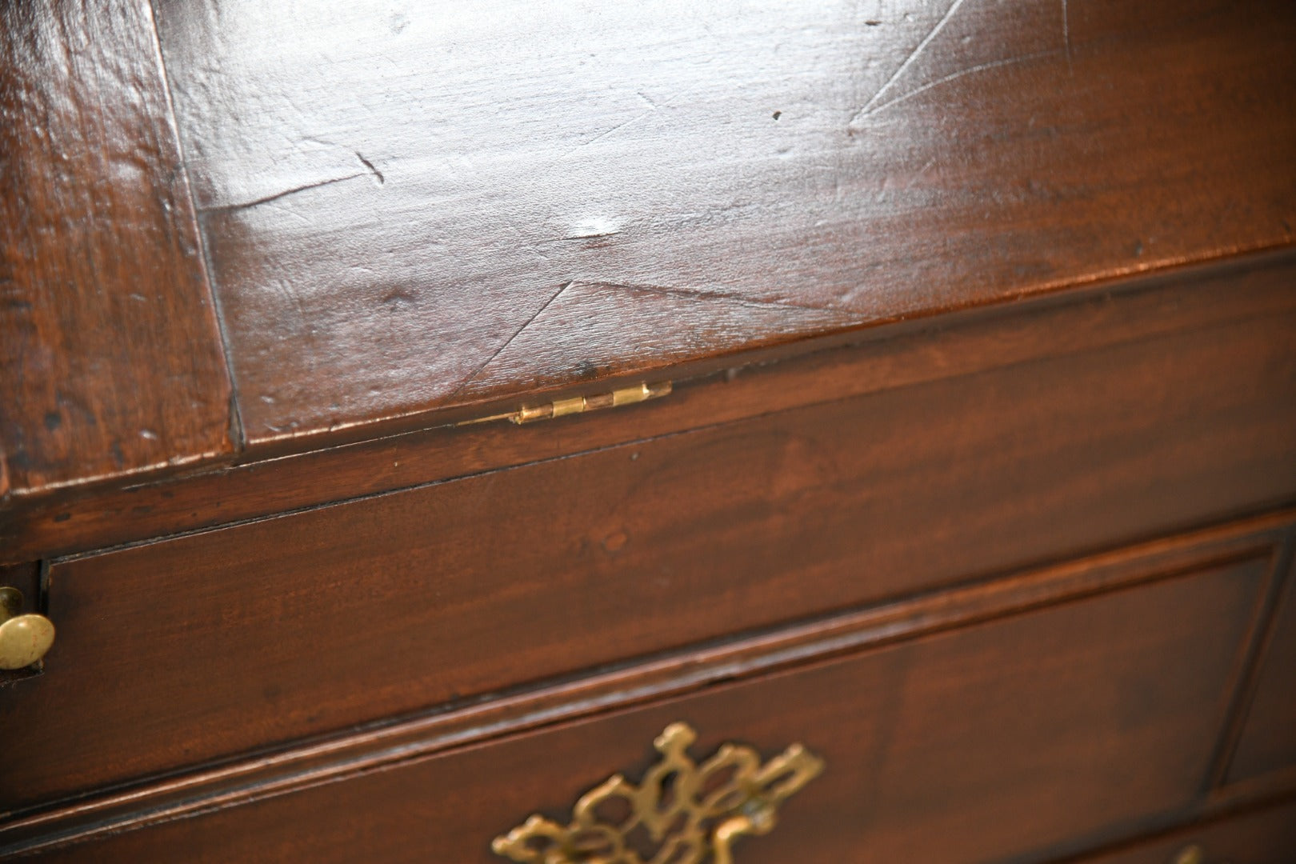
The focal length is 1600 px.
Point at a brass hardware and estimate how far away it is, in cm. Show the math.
Position in the image: (579, 404)
Opposite edges: (458, 425), (668, 389)
Size in the image = √((668 - 458)² + (425 - 389)²) = 213 px
Physical size ≈ 6.3 cm
Depth = focal length · physical size / size in the image = 1600 · 6.3 / 213 = 47.3 cm
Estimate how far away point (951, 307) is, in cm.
47.8
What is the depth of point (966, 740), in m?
0.619
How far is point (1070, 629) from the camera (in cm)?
59.9
